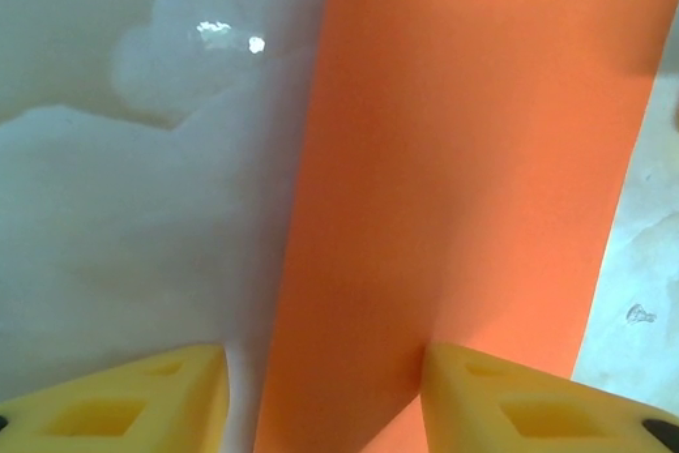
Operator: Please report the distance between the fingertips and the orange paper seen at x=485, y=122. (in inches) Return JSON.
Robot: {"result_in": 2.1}
